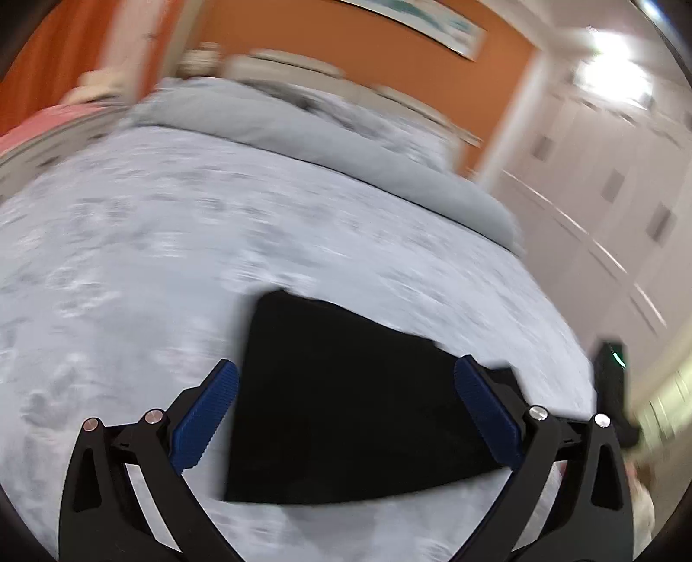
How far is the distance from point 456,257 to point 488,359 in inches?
14.80

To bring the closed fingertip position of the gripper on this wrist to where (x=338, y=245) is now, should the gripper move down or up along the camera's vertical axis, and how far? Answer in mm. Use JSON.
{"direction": "up", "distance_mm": 103}

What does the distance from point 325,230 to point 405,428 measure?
39.7 cm

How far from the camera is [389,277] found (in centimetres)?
48.2

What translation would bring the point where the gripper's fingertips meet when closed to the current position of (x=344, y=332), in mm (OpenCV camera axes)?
(1, 29, 201)

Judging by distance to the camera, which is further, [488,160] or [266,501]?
[488,160]

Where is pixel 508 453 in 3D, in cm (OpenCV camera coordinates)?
(5.3, 5.6, 6.0)

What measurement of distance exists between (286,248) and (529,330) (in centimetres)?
61.3

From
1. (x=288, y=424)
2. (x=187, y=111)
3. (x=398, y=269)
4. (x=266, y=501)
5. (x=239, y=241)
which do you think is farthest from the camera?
(x=187, y=111)

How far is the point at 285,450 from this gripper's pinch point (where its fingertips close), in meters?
0.14

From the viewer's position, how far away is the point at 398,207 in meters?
0.85

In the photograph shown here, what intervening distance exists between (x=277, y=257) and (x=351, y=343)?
0.18 meters

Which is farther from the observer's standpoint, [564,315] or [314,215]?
[564,315]

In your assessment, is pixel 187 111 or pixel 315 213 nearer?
pixel 315 213

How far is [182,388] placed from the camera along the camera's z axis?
200 mm

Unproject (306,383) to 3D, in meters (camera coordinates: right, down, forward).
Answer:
(-0.038, 0.104, 0.256)

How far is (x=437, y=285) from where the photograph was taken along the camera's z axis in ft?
1.76

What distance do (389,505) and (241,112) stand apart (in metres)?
1.10

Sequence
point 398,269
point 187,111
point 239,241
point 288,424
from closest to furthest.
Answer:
1. point 288,424
2. point 239,241
3. point 398,269
4. point 187,111

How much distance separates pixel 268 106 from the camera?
0.84m

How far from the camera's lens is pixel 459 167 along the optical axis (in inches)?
71.92

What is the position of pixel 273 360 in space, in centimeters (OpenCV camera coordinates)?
(-7.4, 8.3, 26.2)

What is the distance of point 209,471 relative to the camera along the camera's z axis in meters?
0.15

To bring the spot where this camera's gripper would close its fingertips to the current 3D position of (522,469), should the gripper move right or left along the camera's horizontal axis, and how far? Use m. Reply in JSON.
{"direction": "right", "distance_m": 0.046}

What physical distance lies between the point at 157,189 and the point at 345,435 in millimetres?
540

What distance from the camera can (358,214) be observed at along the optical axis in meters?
0.66

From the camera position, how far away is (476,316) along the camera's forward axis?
1.648ft
